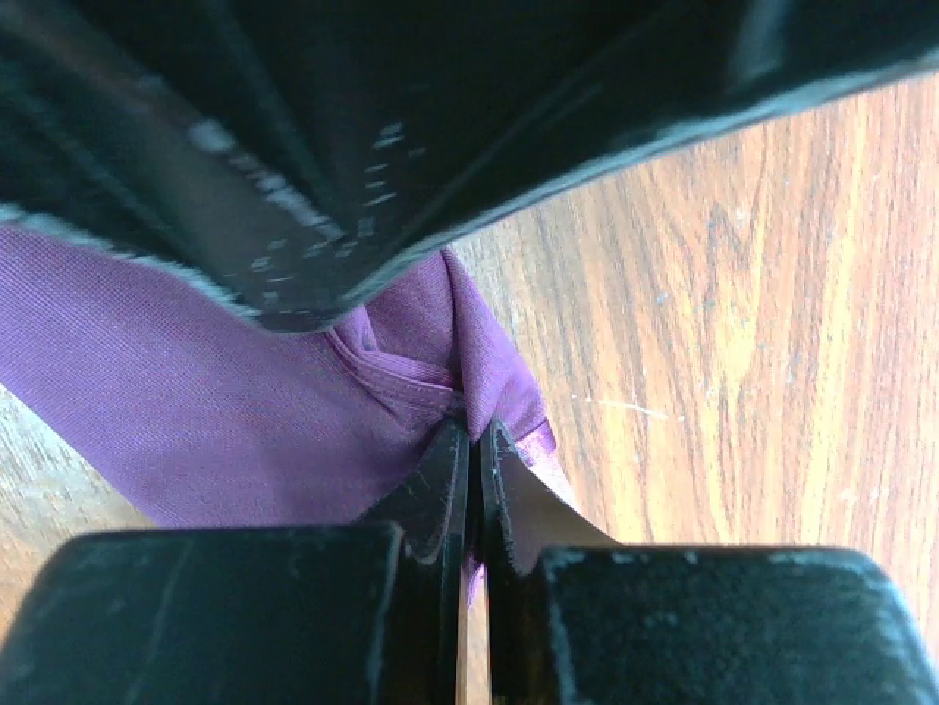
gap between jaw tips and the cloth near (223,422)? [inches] about 2.4 in
